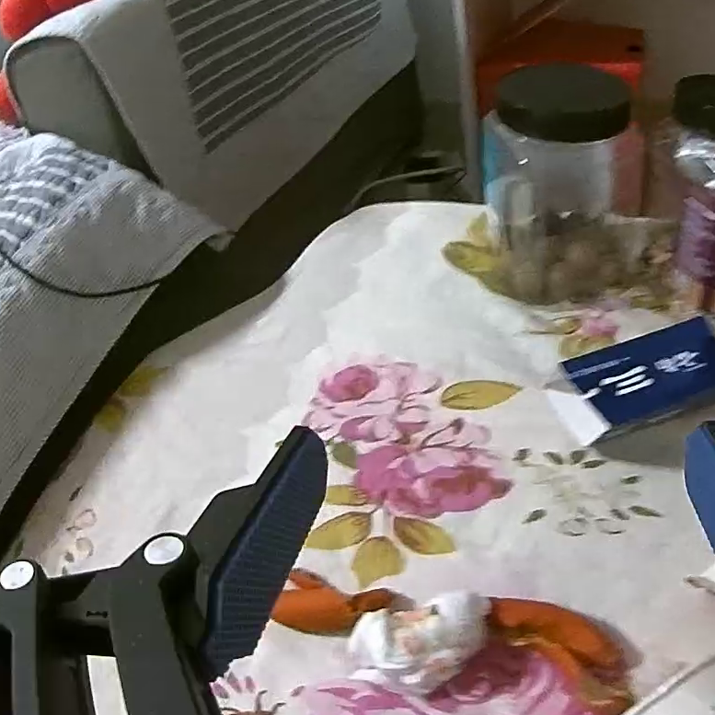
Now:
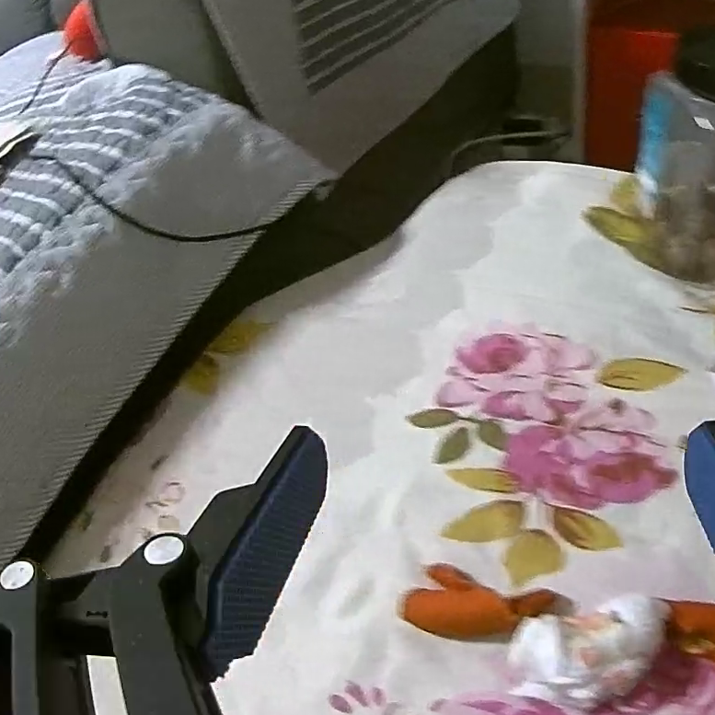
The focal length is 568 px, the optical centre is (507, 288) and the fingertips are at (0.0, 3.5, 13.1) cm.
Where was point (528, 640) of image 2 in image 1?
[362, 632]
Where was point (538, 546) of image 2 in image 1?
[382, 551]
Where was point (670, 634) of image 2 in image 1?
[492, 628]
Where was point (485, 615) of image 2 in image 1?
[331, 611]
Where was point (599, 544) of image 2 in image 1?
[436, 549]
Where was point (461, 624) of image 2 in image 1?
[314, 620]
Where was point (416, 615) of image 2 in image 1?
[279, 613]
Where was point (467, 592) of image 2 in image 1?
[317, 591]
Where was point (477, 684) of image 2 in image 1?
[329, 672]
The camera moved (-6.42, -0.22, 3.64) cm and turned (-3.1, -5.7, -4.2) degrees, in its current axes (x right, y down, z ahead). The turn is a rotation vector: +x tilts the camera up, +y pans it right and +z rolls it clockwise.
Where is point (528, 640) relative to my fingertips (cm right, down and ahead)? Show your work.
Same point in image 1: (362, 632)
Lens distortion: too large to triangulate
Depth: about 19.8 cm
Right of the camera: about 0.9 cm
Down from the camera: about 14.3 cm
From the fingertips = (right, down, depth) - fingertips = (0.9, 14.3, 19.8) - (0.0, 3.5, 13.1) = (0.9, 10.8, 6.7) cm
Between the fingers? no
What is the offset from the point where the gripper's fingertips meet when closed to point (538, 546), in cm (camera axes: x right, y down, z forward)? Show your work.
Same point in image 1: (382, 551)
Lens distortion: too large to triangulate
Depth: about 25.5 cm
Right of the camera: about 1.5 cm
Down from the camera: about 12.5 cm
From the fingertips = (right, down, depth) - fingertips = (1.5, 12.5, 25.5) - (0.0, 3.5, 13.1) = (1.5, 9.0, 12.4) cm
Between the fingers? no
